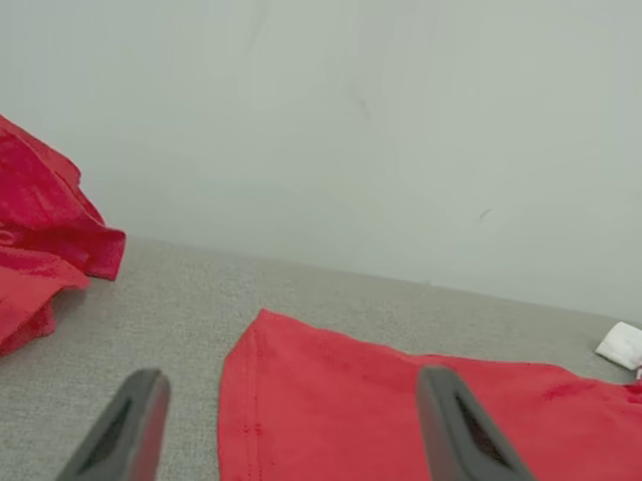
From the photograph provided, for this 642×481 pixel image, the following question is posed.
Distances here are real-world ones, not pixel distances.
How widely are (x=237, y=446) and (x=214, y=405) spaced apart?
28 millimetres

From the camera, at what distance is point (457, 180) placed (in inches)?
25.72

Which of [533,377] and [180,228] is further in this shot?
[180,228]

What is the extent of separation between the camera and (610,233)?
0.701 metres

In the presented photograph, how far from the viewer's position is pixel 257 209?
0.638 metres

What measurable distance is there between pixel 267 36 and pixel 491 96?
0.218 m

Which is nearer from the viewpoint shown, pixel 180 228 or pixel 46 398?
pixel 46 398

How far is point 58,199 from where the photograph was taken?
30.9 cm

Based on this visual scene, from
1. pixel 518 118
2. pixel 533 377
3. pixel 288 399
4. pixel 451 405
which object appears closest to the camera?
pixel 451 405

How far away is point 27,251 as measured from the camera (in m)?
0.309

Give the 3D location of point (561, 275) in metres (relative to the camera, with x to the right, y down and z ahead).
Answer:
(0.270, 0.041, 0.717)

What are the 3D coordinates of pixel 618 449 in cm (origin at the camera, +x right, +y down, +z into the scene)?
(15.2, 10.7, 31.1)

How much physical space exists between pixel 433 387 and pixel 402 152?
0.550m

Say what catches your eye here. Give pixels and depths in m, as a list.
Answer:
- garment (555, 451): 0.301 m

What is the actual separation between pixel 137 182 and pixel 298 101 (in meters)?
0.173

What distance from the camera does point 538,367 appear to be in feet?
1.181

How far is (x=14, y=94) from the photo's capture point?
1.851ft

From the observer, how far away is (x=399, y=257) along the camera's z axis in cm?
68.3
